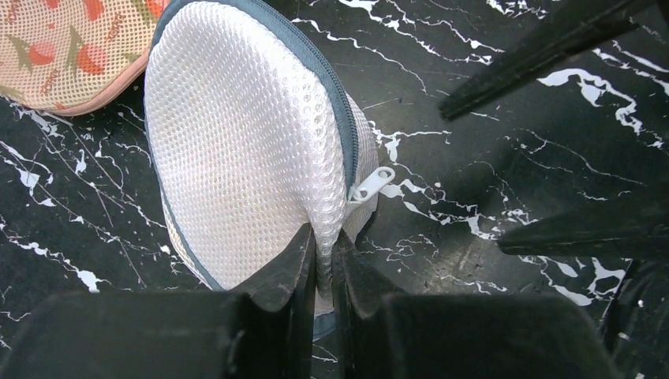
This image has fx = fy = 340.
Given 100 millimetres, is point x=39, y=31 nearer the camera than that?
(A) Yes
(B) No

B

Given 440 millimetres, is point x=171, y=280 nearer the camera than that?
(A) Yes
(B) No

A

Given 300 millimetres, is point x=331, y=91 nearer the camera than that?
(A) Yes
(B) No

A

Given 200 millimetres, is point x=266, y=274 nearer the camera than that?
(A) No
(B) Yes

B

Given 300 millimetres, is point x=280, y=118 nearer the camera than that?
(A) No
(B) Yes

B

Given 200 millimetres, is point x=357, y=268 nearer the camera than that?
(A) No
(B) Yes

B

